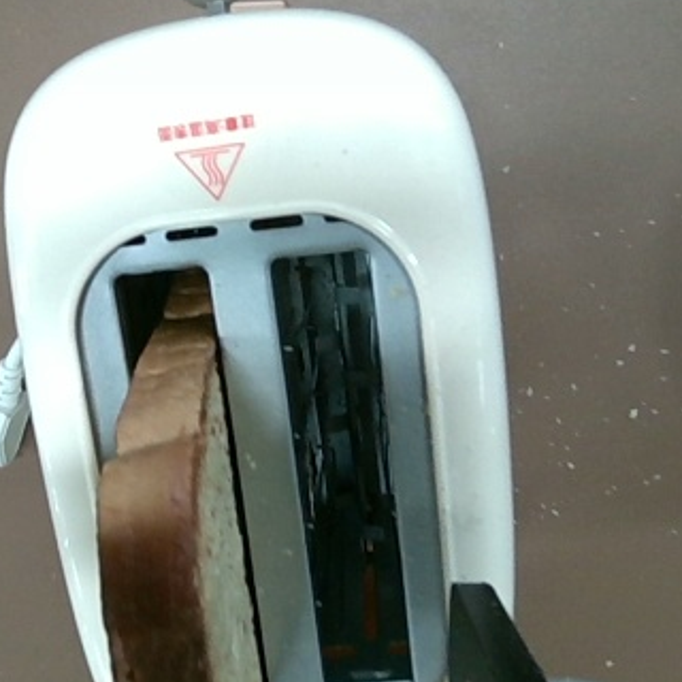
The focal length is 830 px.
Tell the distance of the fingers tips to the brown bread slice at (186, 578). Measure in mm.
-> 15 mm
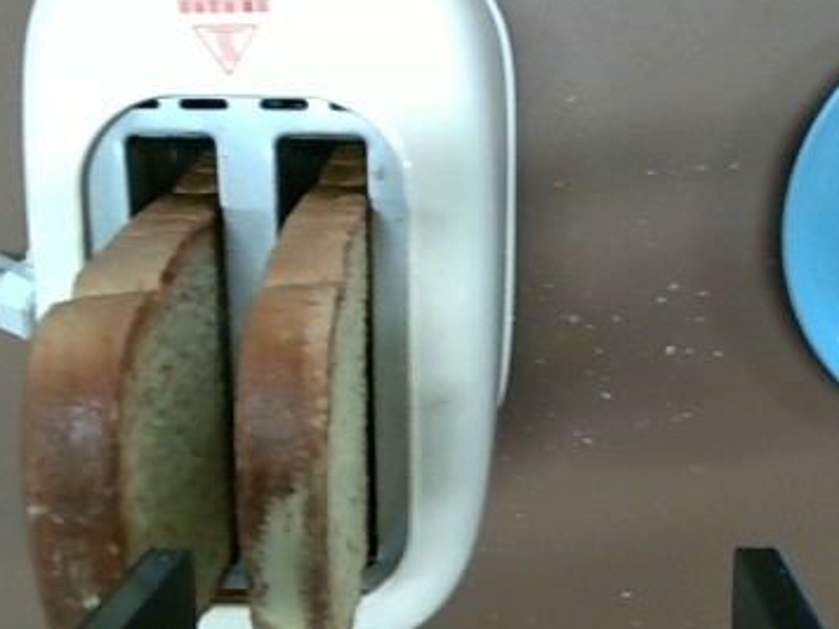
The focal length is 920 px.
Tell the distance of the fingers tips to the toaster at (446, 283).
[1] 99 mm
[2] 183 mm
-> 1
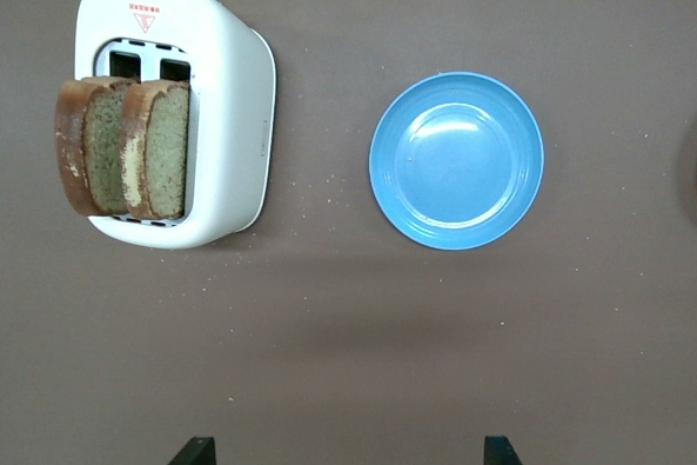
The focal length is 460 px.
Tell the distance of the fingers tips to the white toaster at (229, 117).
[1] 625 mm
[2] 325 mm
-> 2
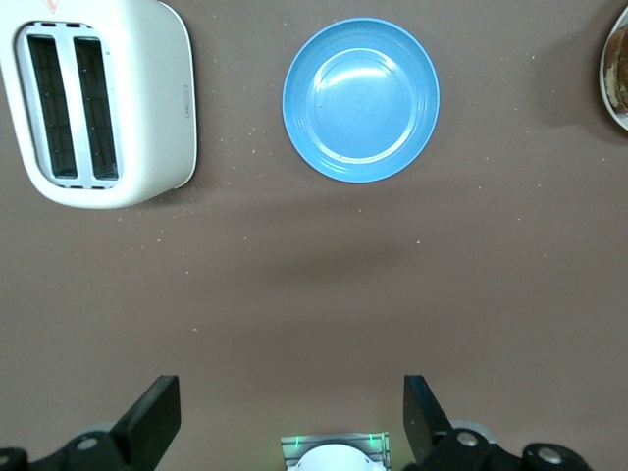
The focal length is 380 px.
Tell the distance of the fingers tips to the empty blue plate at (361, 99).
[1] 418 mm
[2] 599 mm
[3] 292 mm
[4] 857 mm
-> 1
